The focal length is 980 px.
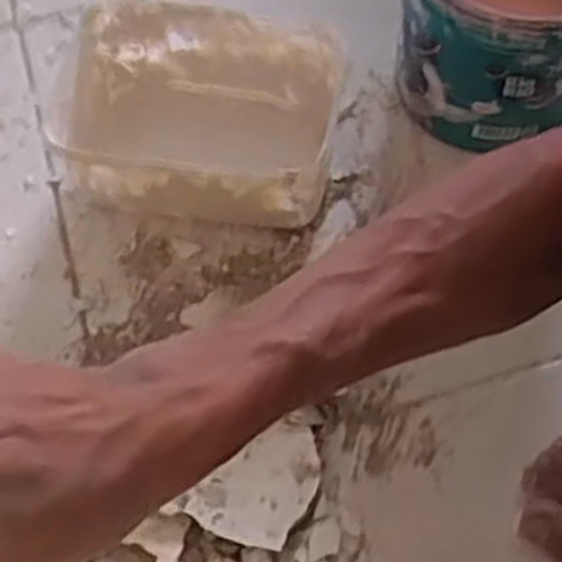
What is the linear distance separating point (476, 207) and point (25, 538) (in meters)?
0.209

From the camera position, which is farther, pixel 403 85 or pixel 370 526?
pixel 403 85

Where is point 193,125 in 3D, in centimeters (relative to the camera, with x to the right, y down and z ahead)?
(-6.8, -12.1, 76.5)

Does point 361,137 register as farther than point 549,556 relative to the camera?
Yes

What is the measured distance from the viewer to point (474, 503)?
63.3 centimetres

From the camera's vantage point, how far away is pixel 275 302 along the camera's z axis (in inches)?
14.89

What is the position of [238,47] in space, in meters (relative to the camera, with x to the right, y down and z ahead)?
(-0.031, -0.172, 0.717)

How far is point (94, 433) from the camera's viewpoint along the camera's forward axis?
0.323 metres

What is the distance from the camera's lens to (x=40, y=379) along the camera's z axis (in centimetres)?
33.4

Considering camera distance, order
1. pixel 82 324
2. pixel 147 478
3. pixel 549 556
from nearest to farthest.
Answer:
1. pixel 147 478
2. pixel 549 556
3. pixel 82 324

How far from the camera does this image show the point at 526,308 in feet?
1.377

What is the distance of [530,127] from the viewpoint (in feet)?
2.270

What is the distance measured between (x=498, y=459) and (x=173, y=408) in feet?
1.221

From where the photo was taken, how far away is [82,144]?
660 mm

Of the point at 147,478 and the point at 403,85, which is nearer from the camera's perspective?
the point at 147,478

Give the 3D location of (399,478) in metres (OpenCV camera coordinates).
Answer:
(0.077, 0.126, 0.639)

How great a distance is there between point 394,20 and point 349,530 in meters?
0.436

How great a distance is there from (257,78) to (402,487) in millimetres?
318

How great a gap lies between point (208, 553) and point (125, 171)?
0.818 ft

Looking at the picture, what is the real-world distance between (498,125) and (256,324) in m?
0.384

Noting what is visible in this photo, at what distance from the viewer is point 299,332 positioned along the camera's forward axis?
35.9 centimetres

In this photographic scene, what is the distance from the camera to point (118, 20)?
0.707m

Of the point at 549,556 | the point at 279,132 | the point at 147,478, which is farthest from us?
the point at 279,132
